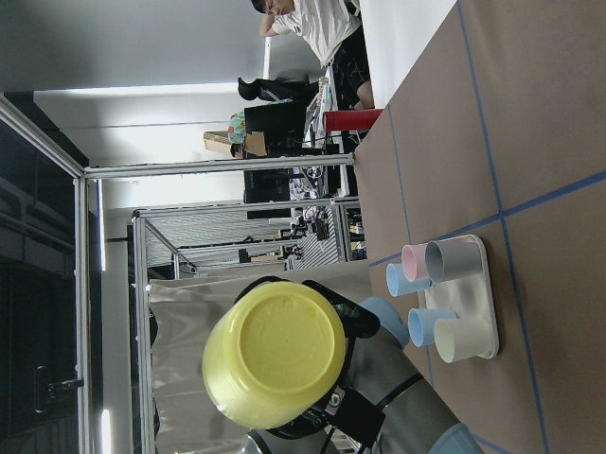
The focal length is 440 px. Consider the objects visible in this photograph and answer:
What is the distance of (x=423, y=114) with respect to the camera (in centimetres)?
96.7

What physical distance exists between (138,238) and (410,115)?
1.519 m

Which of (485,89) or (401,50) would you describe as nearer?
(485,89)

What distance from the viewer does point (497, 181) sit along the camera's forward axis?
2.340 feet

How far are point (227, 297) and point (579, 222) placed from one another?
1.621 meters

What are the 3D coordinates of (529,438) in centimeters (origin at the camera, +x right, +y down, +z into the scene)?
(35.2, 33.3, 68.1)

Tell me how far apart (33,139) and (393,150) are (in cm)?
91.5

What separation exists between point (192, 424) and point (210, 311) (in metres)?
0.481

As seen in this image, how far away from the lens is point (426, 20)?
112.0 cm

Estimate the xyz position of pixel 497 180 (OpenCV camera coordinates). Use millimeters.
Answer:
(315, -74, 713)

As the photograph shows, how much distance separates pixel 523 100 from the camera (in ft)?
2.077

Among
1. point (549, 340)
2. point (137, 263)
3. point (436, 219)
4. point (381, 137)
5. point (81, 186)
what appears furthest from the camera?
point (137, 263)

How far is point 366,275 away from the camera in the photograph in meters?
2.007

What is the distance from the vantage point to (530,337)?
661 mm

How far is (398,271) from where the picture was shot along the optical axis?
3.182 feet

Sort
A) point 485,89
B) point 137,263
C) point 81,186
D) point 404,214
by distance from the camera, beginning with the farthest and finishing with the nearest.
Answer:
point 137,263, point 81,186, point 404,214, point 485,89

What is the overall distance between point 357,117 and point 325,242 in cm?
105.7

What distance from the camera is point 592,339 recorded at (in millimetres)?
542

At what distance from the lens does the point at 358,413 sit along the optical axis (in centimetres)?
42.3

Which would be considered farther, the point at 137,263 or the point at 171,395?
the point at 137,263

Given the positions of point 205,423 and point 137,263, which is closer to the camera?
point 205,423

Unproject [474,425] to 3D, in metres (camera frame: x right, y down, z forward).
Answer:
(0.332, 0.388, 0.849)

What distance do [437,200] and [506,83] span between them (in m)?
0.312
